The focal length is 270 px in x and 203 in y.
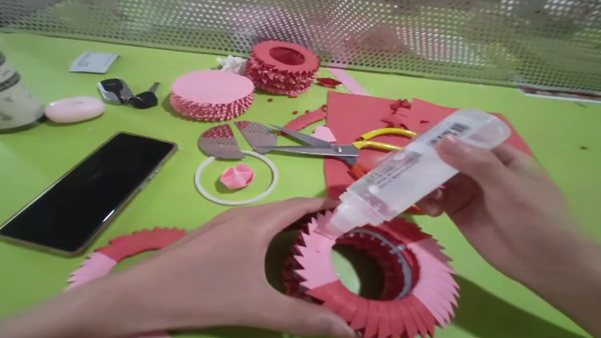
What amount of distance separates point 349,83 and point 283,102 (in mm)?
149

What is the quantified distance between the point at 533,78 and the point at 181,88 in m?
0.71

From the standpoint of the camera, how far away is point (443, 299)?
0.638ft

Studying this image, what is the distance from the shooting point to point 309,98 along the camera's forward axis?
0.42 meters

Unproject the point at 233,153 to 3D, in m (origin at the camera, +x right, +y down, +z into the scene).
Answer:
(-0.080, -0.025, 0.316)

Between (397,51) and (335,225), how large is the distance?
551 mm

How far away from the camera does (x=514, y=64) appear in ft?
2.02

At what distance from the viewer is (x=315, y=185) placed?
12.29 inches

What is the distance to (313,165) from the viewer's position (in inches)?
12.92

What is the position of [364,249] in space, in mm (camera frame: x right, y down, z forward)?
(57, 96, 265)

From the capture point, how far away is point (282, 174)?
313 millimetres

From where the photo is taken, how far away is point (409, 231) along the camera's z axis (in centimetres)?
22.5

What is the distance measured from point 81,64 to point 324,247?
490 millimetres

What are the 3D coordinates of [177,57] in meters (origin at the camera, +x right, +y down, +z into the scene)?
(-0.214, -0.258, 0.435)

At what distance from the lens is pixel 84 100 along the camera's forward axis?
30.9 cm

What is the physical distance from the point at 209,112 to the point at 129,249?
0.22 meters

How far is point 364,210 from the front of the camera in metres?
0.20
